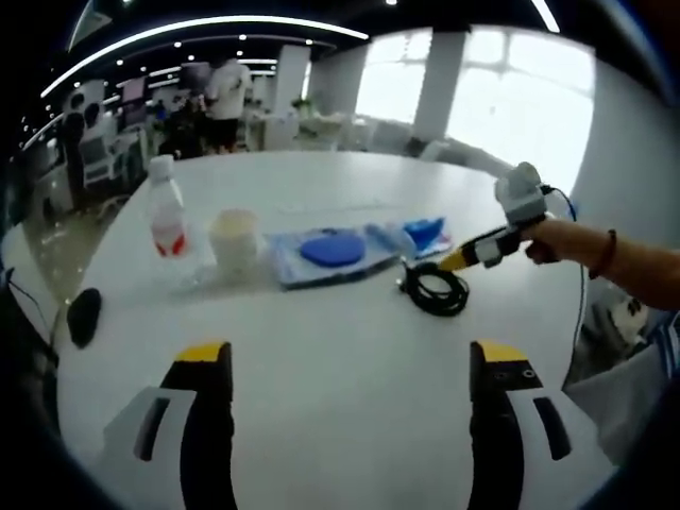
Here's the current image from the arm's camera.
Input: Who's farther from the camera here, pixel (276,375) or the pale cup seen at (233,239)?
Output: The pale cup seen at (233,239).
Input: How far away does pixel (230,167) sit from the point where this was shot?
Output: 66.6 cm.
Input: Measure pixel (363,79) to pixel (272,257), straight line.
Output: 456.3 cm.
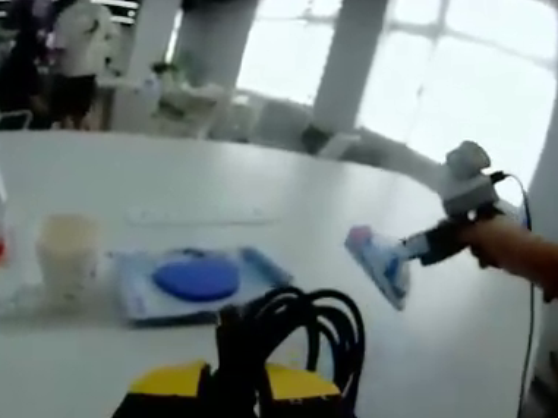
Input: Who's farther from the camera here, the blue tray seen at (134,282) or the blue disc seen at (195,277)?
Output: The blue disc.
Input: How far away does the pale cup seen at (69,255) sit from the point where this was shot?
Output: 22.1 cm.
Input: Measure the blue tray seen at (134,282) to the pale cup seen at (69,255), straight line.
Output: 9.3 cm.
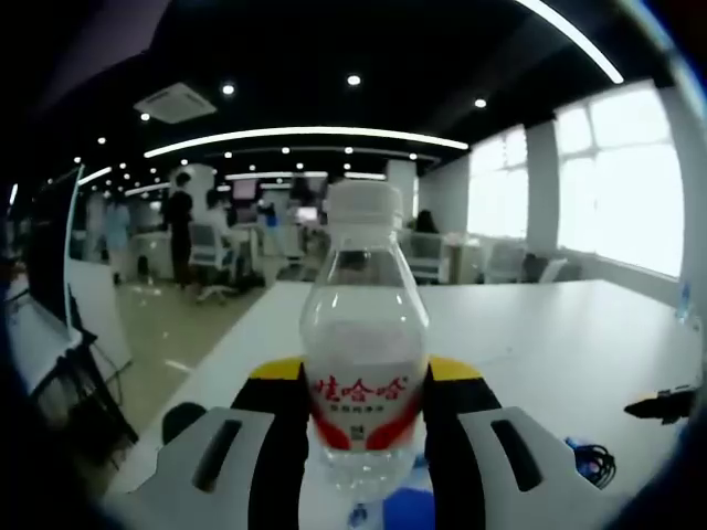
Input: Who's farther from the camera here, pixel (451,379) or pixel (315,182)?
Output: Pixel (315,182).
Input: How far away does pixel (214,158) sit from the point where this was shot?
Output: 415.9 cm.
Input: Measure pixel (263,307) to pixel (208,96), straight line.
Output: 297.7 cm.
